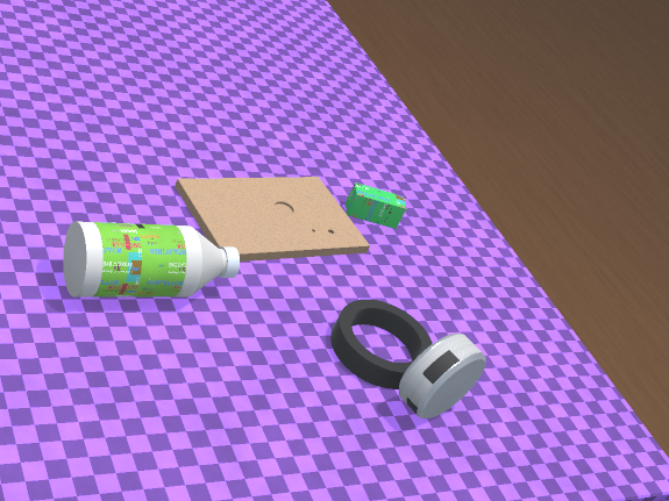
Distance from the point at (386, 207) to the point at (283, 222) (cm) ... 14 centimeters
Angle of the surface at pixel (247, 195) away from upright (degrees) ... 90 deg
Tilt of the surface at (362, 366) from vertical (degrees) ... 0 deg
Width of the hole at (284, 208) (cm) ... 2 centimeters
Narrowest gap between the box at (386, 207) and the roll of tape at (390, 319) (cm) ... 17 centimeters
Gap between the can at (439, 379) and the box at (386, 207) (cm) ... 25 centimeters
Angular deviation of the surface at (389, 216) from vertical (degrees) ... 0 deg
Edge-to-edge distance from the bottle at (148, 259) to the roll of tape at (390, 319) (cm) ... 11 centimeters
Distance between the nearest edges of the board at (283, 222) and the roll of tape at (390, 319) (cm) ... 9 centimeters
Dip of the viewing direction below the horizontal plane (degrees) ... 34 deg
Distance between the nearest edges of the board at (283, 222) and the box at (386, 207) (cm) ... 1 centimeter
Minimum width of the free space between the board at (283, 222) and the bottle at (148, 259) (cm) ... 3 centimeters
